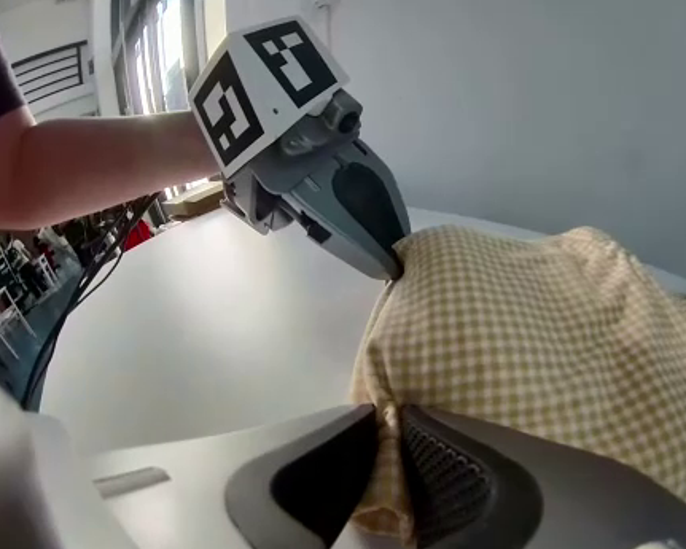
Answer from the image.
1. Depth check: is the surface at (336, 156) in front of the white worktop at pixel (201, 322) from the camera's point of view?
yes
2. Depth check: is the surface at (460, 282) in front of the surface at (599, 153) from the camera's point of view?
yes
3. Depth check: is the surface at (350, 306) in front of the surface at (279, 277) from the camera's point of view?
yes
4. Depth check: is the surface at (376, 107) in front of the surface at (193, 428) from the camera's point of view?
no
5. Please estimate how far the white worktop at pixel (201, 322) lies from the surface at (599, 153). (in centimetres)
about 59.0 cm
